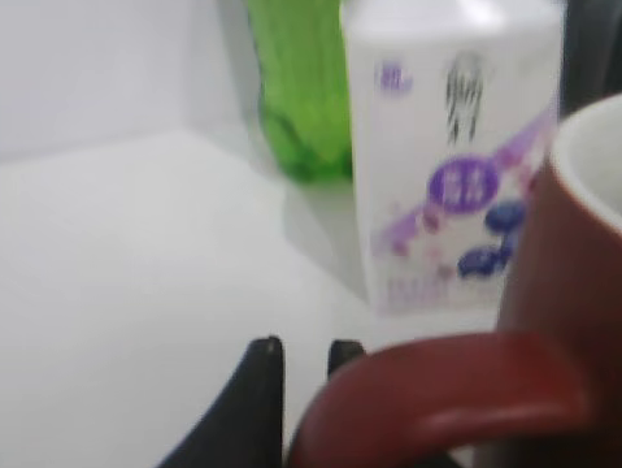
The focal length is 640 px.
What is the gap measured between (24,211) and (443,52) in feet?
0.682

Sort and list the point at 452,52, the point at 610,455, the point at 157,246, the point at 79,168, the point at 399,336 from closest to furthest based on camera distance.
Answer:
1. the point at 610,455
2. the point at 452,52
3. the point at 399,336
4. the point at 157,246
5. the point at 79,168

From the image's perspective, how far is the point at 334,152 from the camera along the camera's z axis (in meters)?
0.274

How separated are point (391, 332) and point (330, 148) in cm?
9.9

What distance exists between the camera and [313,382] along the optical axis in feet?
0.615

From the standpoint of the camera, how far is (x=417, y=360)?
2.95 inches

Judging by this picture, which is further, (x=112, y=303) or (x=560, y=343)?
(x=112, y=303)

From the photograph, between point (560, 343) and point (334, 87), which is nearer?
point (560, 343)

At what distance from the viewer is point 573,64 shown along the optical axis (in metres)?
0.260

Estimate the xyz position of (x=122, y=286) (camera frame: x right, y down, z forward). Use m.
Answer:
(-0.069, 0.019, 0.233)

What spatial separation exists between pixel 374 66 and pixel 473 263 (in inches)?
2.70

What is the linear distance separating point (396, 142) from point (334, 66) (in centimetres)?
8.3

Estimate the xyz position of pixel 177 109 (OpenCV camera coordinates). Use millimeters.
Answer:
(-71, -66, 336)

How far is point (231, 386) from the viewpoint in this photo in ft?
0.318

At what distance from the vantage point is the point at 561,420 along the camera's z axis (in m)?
0.071

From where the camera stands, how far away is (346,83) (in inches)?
9.96

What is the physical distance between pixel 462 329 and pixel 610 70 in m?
0.131

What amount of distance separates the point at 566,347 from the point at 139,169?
26.4 cm

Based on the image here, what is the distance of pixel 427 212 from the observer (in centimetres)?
18.8

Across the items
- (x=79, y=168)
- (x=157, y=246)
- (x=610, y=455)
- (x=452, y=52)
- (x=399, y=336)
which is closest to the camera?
(x=610, y=455)

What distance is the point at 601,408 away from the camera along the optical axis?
72mm

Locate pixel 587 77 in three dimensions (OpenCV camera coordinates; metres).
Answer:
(0.109, -0.062, 0.256)

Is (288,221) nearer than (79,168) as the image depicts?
Yes
